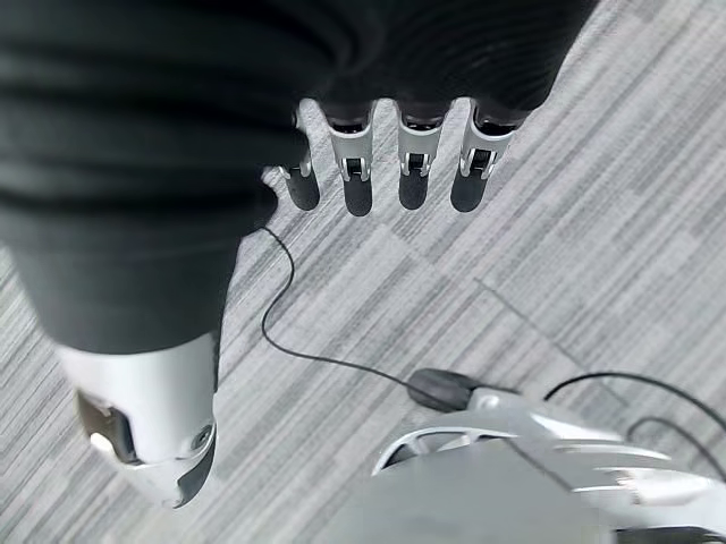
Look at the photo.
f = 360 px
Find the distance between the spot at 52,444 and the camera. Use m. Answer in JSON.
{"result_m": 0.727}
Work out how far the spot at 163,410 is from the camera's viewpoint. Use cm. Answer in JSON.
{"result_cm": 7.6}
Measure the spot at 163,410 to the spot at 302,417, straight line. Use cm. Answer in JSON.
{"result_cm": 59.7}
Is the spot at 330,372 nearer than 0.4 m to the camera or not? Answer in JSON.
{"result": false}
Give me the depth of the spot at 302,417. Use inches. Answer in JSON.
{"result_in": 25.1}
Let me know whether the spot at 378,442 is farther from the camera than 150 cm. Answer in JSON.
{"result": false}
